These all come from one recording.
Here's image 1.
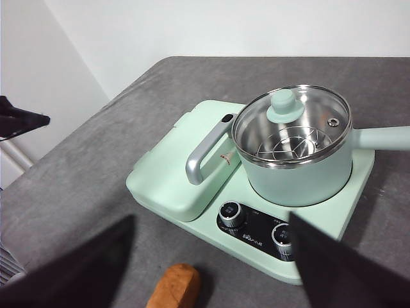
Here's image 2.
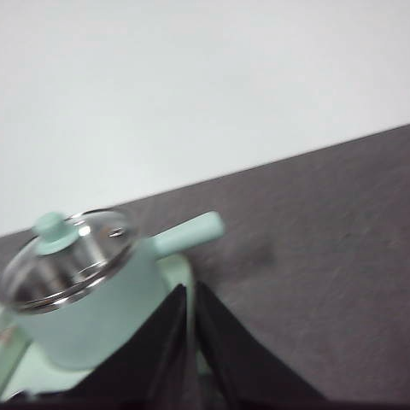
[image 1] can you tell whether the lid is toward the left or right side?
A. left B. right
B

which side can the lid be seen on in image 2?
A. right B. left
B

